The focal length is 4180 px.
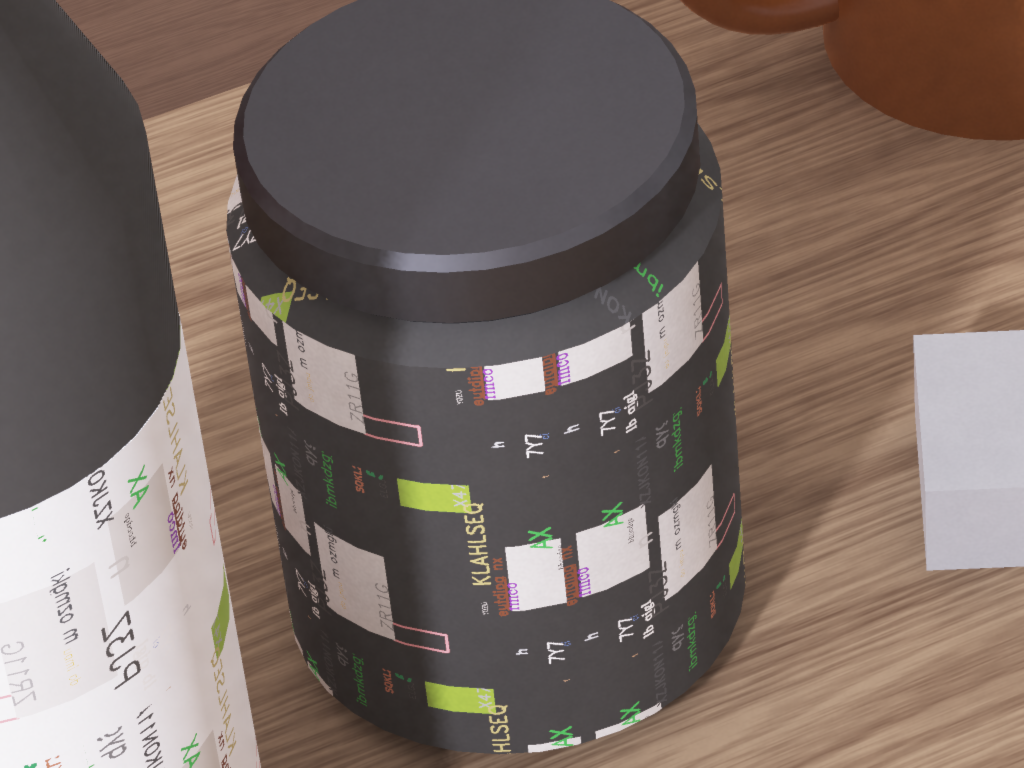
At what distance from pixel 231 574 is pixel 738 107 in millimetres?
167

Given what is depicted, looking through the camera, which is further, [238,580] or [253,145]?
[238,580]

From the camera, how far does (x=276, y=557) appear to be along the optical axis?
0.801 m

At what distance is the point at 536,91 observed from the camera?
2.319 feet

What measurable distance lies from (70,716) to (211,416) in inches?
8.23

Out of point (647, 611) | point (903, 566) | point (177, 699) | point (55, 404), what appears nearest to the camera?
point (55, 404)

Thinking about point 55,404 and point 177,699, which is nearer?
point 55,404

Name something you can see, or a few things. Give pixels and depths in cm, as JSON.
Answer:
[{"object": "jar", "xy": [491, 365], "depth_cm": 68.7}]

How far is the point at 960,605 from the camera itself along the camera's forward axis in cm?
77.7

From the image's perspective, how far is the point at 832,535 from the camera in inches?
31.23

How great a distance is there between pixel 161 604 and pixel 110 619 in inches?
0.44

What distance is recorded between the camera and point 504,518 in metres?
0.711

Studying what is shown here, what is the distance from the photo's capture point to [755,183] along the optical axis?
2.858 feet

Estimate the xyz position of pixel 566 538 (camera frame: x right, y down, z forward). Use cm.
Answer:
(0.9, 2.6, 71.6)

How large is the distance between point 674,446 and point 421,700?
2.72 inches

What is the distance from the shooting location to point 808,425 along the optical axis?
32.12 inches

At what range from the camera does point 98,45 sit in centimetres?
201.0

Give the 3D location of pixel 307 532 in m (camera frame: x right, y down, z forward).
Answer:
(-0.036, 0.026, 0.736)
